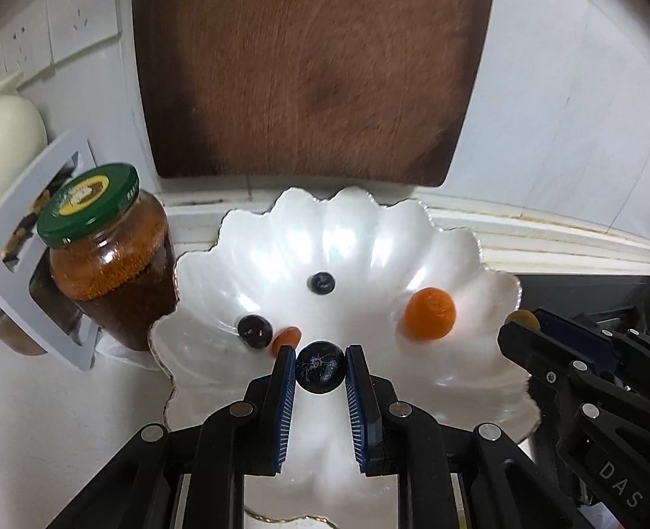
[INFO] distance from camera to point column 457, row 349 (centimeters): 23.6
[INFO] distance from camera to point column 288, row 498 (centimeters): 12.3
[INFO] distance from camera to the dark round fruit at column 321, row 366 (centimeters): 11.4
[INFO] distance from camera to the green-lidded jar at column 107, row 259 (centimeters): 15.0
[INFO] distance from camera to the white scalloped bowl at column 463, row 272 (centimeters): 26.1
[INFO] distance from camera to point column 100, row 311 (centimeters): 16.4
